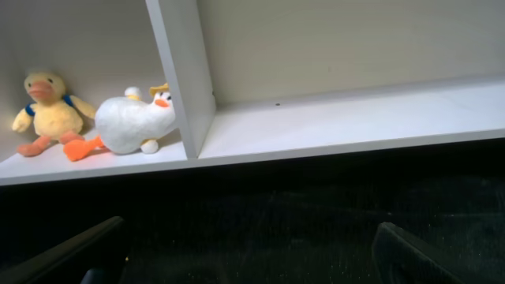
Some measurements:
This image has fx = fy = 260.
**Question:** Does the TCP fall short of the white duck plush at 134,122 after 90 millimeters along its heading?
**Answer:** Yes

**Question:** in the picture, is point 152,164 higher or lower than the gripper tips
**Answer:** Higher

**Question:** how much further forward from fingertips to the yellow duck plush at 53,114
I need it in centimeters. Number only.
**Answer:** 29.1

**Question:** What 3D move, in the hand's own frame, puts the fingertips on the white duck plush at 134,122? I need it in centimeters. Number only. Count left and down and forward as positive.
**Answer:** [15.3, 5.7, 22.6]

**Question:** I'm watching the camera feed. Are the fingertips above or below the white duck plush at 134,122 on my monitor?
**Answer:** Below

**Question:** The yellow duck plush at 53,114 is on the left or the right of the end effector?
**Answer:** left

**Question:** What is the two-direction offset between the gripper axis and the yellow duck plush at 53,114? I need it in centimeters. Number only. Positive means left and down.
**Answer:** [31.1, 7.3]

